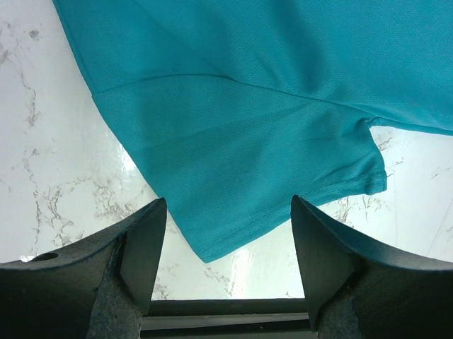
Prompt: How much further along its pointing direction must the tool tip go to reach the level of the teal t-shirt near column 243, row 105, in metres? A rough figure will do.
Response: About 0.06 m along the axis.

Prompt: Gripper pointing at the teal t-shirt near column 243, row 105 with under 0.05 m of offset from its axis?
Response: Yes.

